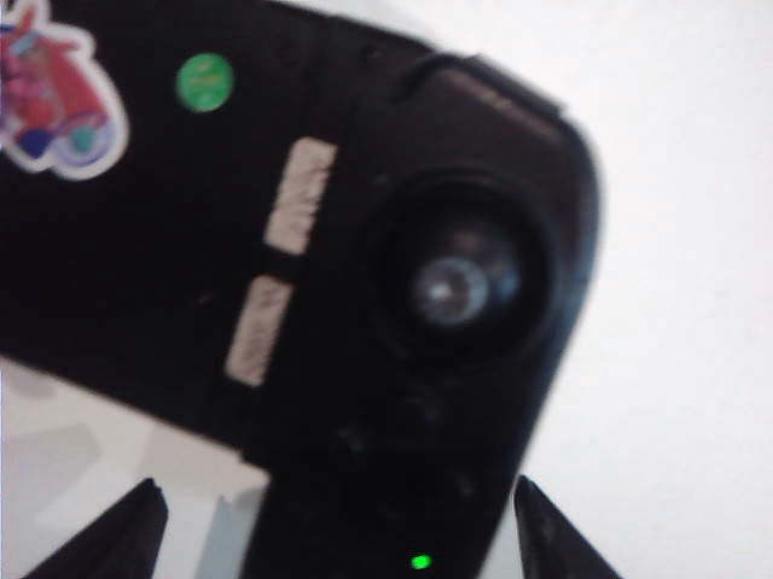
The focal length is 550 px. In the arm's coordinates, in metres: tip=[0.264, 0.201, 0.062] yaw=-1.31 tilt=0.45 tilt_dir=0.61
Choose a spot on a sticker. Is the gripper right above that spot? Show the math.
Sticker: pixel (63, 117)
Going straight down, the gripper lands at: (342, 501)
Gap right in the picture ≈ -0.046 m
Gap up in the picture ≈ 0.065 m
Picture right, in the arm's axes = (cos(yaw), sin(yaw)) = (cos(-1.31), sin(-1.31)) = (0.258, -0.966)
Picture up, in the arm's axes = (-sin(yaw), cos(yaw)) = (0.966, 0.258)
Move = gap right × picture right + gap up × picture up = -0.046 × (0.258, -0.966) + 0.065 × (0.966, 0.258) = (0.051, 0.061) m
Goal = tip + move = (0.264, 0.201) + (0.051, 0.061) = (0.315, 0.262) m
Length of the move = √(0.051² + 0.061²) = 0.080 m
Lined up (within 0.02 m)? 0.080 ≥ 0.02, so no
